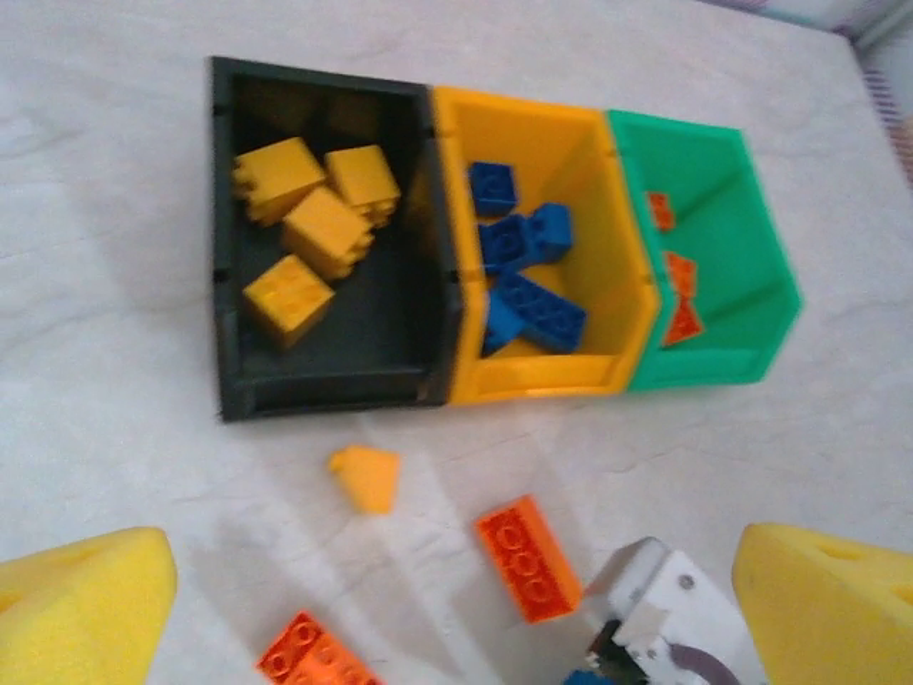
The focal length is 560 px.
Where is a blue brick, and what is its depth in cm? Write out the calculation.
Location: (492, 186)
Opposite edges: (488, 162), (498, 216)
Size in pixels = sqrt((498 - 488)**2 + (216 - 162)**2) = 55 px
Actual size ~ 3.7 cm
Depth = focal length * actual size / size in pixels = 560 * 3.7 / 55 = 37.7 cm
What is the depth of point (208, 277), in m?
0.325
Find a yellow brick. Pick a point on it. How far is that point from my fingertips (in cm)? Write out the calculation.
Where the fingertips would meet: pixel (453, 556), depth ~ 9.3 cm
Yellow brick: pixel (290, 298), depth ~ 29.3 cm
Forward = object depth - fingertip depth = 29.3 - 9.3 = 20.0 cm
Right of the fingertips ~ -8.3 cm
Down from the fingertips ~ -5.9 cm
Straight-line distance = sqrt(forward**2 + right**2 + down**2) = sqrt(20.0**2 + (-8.3)**2 + (-5.9)**2) = 22.4 cm
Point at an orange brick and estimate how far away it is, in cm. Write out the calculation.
Location: (537, 574)
Opposite edges: (501, 510), (560, 614)
Size in pixels = sqrt((560 - 501)**2 + (614 - 510)**2) = 120 px
Actual size ~ 6.3 cm
Depth = focal length * actual size / size in pixels = 560 * 6.3 / 120 = 29.4 cm
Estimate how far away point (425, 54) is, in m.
0.436
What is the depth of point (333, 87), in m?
0.304
